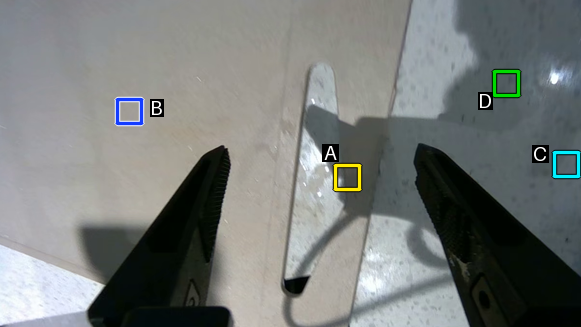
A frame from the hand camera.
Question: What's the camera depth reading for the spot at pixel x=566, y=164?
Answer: About 13.8cm.

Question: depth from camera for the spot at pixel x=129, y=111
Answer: 21.2cm or so.

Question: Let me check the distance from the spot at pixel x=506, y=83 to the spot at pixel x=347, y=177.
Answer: Straight line: 8.2cm.

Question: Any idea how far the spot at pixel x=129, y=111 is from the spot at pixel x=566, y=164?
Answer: About 24.6cm apart.

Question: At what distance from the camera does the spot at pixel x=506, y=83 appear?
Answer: It's about 13.5cm away.

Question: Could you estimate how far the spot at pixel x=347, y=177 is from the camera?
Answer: Approximately 16.2cm.

